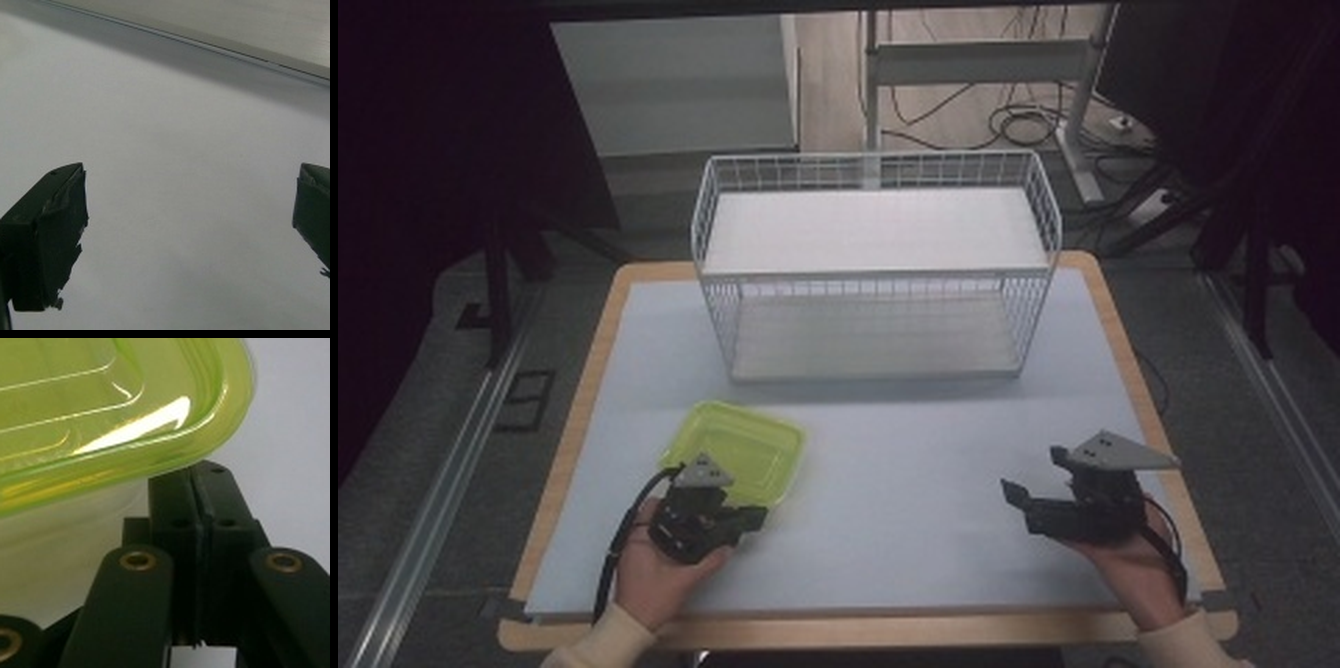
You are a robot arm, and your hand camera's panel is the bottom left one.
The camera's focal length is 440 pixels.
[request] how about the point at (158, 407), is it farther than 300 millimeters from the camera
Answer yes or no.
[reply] No
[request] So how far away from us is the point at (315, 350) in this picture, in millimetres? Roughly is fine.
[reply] 173
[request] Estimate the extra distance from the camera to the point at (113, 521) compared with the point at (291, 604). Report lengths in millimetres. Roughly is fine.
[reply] 50
